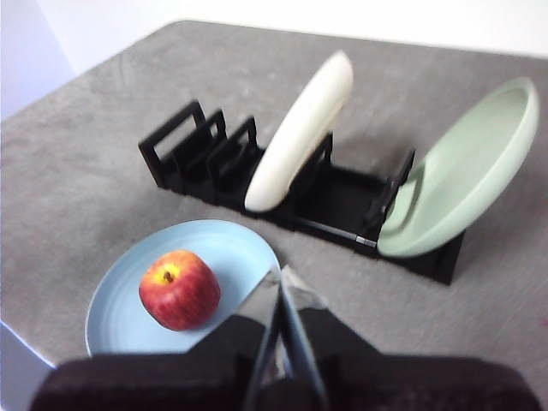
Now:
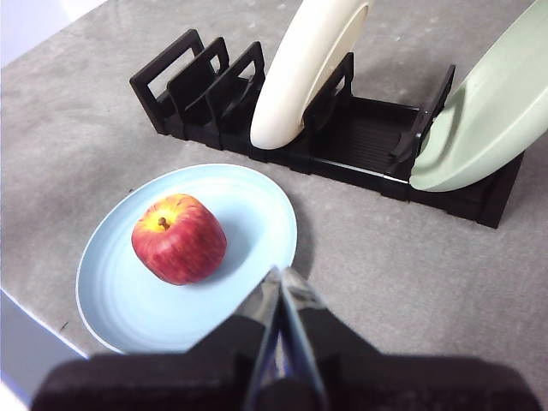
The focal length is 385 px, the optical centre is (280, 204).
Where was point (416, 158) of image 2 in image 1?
[383, 225]
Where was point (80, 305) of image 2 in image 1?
[88, 347]
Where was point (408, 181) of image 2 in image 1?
[376, 242]
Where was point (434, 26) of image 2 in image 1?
[403, 104]
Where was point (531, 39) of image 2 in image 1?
[475, 133]
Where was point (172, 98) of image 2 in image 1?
[175, 159]
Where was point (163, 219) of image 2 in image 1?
[167, 273]
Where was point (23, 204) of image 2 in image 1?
[31, 249]
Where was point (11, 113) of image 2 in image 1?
[19, 161]
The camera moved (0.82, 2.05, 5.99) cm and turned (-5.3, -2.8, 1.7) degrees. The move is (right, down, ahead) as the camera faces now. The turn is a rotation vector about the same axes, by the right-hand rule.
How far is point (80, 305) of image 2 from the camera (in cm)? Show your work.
In image 1: (88, 347)
Lens distortion: small
Without the rotation = (88, 347) rotated by (5.3, 2.8, -1.7) degrees = (120, 310)
Parallax in x = 120 - 80 = 40 px
Pixels from centre = 120 - 280 = -160 px
Depth = (focal length * move right - pixels from centre * move ahead) / parallax = (385 * 0.82 - (-160) * 5.99) / 40 = (315.7 - (-958.4)) / 40 = 1274.1 / 40 = 31.9 cm
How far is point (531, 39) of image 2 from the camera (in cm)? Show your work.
In image 1: (475, 133)
Lens distortion: small
Without the rotation = (475, 133) rotated by (5.3, 2.8, -1.7) degrees = (501, 87)
Parallax in y = 87 - 39 = 48 px
Pixels from centre = 87 - 204 = -117 px
Depth = (focal length * move down - pixels from centre * move ahead) / parallax = (385 * 2.05 - (-117) * 5.99) / 48 = (789.25 - (-700.83)) / 48 = 1490.08 / 48 = 31.0 cm
